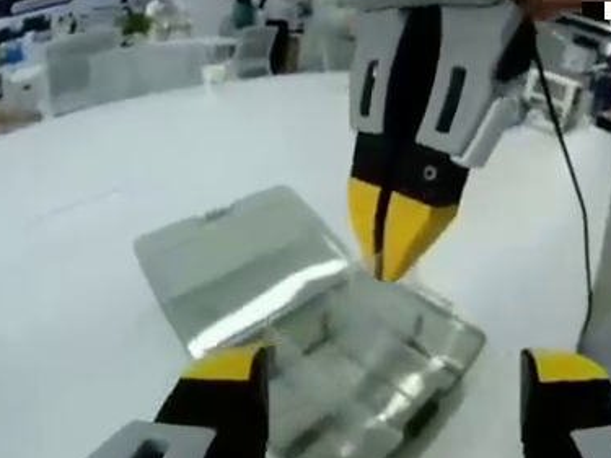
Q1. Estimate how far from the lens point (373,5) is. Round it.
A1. roughly 13cm

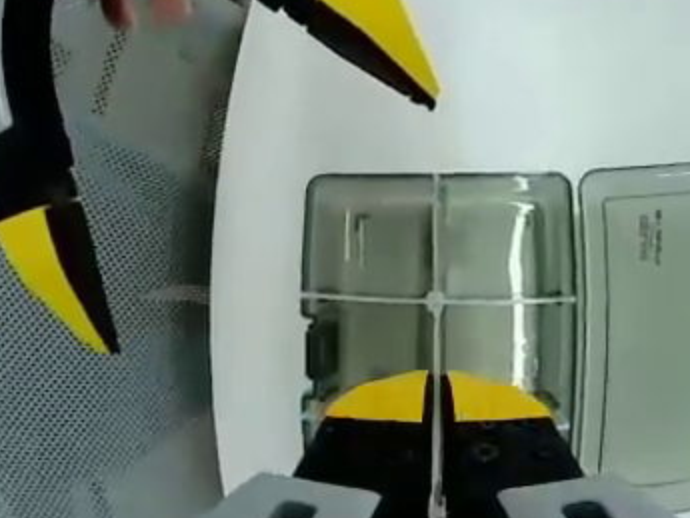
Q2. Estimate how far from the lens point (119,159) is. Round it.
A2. roughly 23cm

